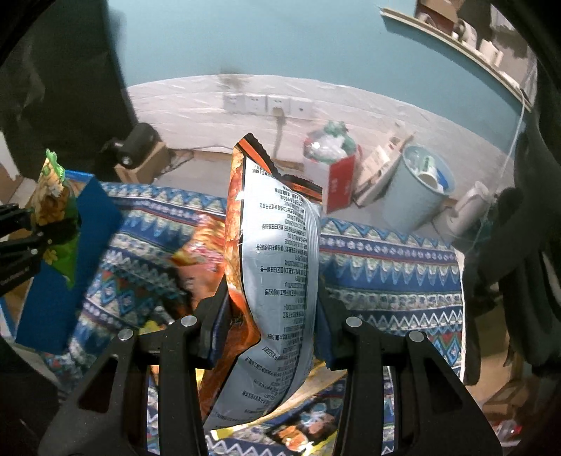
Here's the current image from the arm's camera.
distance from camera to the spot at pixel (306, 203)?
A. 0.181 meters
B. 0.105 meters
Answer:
B. 0.105 meters
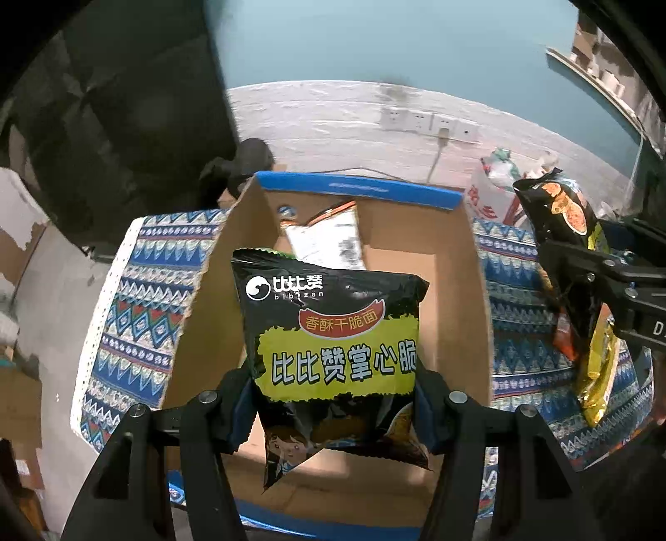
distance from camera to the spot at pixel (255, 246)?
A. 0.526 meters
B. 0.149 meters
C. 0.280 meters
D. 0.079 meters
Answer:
C. 0.280 meters
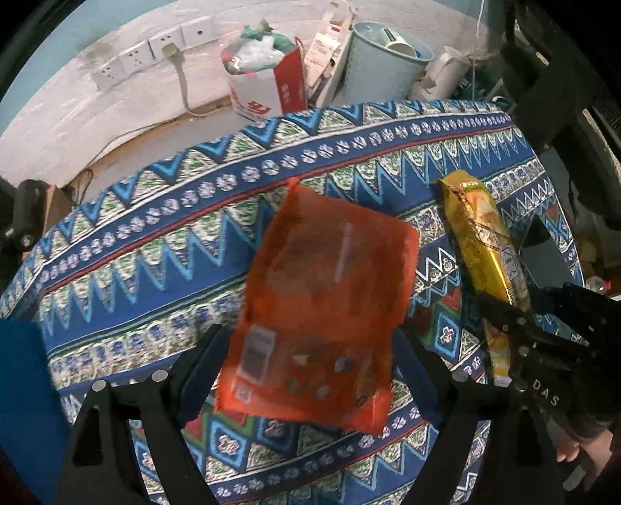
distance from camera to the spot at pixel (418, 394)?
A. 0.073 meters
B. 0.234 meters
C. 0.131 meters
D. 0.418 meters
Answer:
A. 0.073 meters
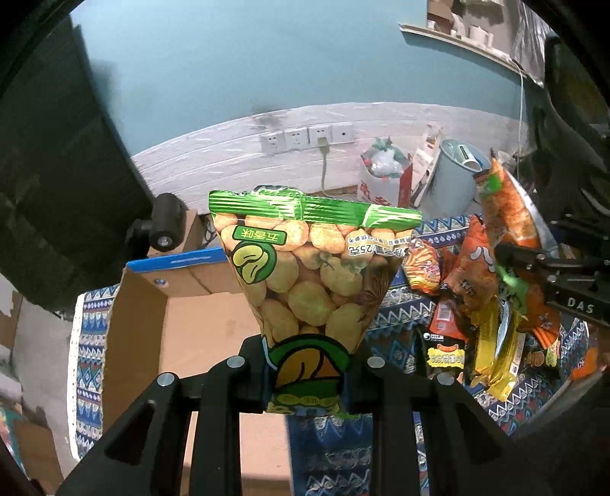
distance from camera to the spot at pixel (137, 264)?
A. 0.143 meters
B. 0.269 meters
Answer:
B. 0.269 meters
